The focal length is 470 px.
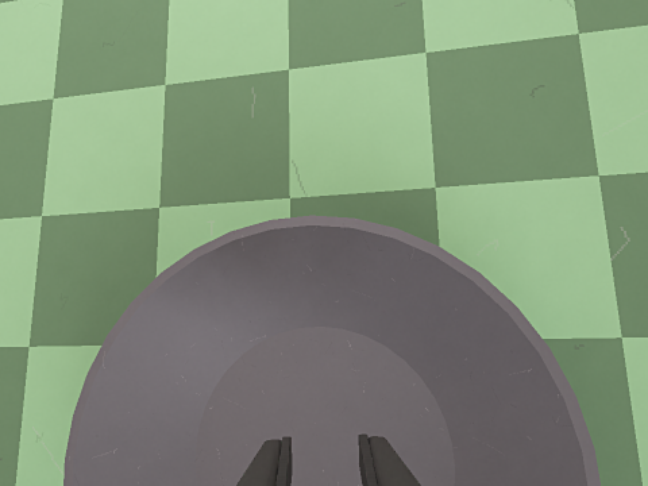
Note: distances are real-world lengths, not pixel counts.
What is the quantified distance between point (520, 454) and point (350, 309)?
61mm

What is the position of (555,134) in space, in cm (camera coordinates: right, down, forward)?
(7.7, -3.6, 15.8)

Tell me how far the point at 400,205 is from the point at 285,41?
0.080 metres

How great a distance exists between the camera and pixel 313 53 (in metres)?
0.179

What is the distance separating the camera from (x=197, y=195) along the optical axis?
176 mm

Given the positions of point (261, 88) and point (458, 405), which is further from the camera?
point (261, 88)

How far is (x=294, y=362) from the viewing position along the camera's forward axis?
0.505ft

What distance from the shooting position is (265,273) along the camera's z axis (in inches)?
5.85

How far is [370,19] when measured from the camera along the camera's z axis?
177mm

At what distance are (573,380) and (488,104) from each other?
93 mm

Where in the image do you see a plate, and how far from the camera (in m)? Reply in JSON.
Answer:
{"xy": [326, 369], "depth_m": 0.152}

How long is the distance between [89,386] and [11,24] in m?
0.170

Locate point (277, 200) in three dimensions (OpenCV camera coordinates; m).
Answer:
(-0.017, -0.015, 0.170)

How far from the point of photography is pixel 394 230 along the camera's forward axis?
0.445ft

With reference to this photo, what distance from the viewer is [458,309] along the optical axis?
0.135 m

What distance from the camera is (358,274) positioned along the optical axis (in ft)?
0.474
